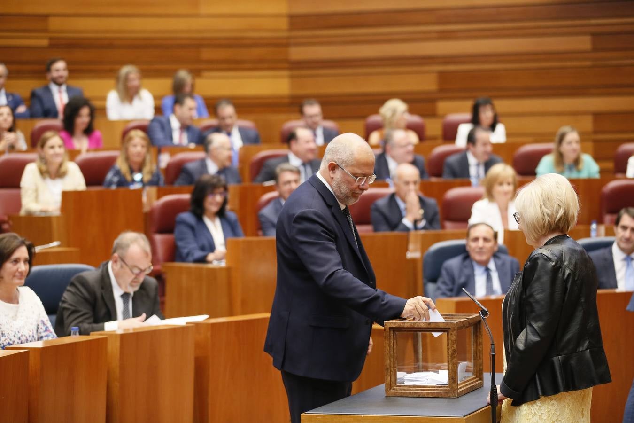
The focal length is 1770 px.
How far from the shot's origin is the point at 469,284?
7430mm

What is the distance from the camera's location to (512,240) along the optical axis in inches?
323

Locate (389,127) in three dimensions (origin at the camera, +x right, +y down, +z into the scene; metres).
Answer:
(0.52, -0.61, 12.77)

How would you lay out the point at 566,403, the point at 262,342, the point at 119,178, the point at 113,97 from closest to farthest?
1. the point at 566,403
2. the point at 262,342
3. the point at 119,178
4. the point at 113,97

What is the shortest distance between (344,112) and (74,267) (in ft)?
30.0

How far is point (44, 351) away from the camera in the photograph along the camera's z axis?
4785mm

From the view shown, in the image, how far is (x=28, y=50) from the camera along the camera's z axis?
15.1 meters

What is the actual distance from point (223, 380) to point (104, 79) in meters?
9.69

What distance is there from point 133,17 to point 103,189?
6378mm

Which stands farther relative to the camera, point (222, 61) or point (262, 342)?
point (222, 61)

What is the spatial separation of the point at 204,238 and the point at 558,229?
16.2 ft

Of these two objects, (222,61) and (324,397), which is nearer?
(324,397)

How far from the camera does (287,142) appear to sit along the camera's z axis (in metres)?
12.3

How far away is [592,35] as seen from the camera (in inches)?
567

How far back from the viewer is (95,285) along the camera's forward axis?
6.23 metres

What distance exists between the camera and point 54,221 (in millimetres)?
8750

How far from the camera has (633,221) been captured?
25.0ft

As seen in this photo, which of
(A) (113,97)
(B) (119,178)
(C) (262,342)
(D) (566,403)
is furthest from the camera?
(A) (113,97)

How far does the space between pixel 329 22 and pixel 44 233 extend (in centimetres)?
699

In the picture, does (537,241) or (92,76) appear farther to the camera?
(92,76)

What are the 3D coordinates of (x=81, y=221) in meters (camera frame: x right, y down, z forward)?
(-1.17, 0.05, 8.75)

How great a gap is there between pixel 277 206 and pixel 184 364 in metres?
3.46

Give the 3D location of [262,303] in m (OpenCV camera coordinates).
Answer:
(-0.24, 0.40, 7.67)
